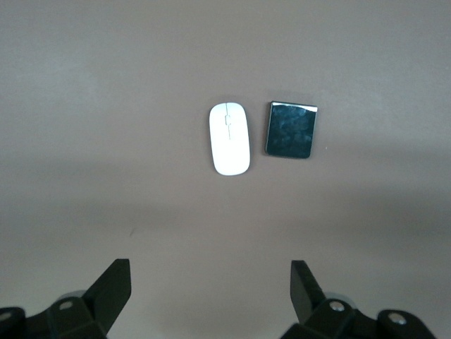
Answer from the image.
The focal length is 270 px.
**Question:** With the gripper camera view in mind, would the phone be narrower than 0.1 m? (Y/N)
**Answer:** Y

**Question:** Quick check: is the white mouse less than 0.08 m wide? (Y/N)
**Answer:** Y

